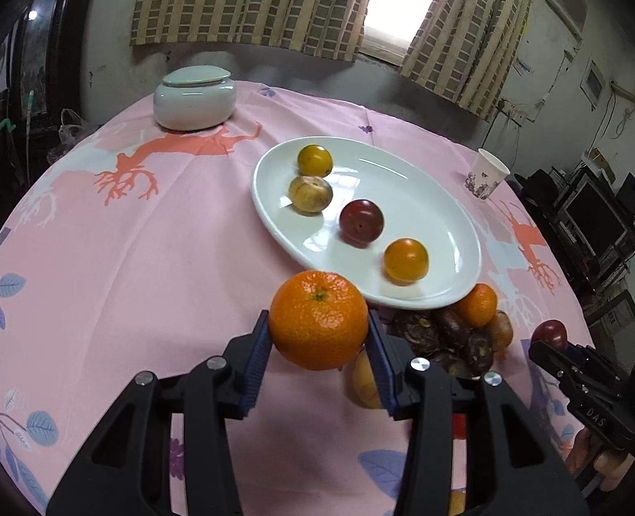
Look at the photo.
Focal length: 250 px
Estimate, in the real 3D scene, the distance from the oval white ceramic platter at (x=440, y=221) to the round bright orange mandarin at (x=318, y=319). A rough figure will do. Answer in a sentence. As the crow flies, the oval white ceramic platter at (x=440, y=221) to the round bright orange mandarin at (x=318, y=319) is 265 mm.
From the camera's point of view, which is nearer: the round bright orange mandarin at (x=318, y=319) or the pink printed tablecloth at (x=162, y=245)? Answer in a sentence. Between the round bright orange mandarin at (x=318, y=319) and the pink printed tablecloth at (x=162, y=245), the one that comes first in depth is the round bright orange mandarin.
How far back from the lens is the oval white ceramic platter at (x=440, y=221)? A rough figure will do. Answer in a sentence. The oval white ceramic platter at (x=440, y=221) appears at a camera distance of 297 mm.
The spot at pixel (x=278, y=397) nearer to the lens than the spot at pixel (x=308, y=170)? True or false? true
What distance is the spot at pixel (x=171, y=338) from the camera at? A rough figure will do. Answer in a sentence. The spot at pixel (x=171, y=338) appears at a camera distance of 141 mm.
The spot at pixel (x=178, y=340) nearer to the lens than the spot at pixel (x=283, y=98)? True or false? true
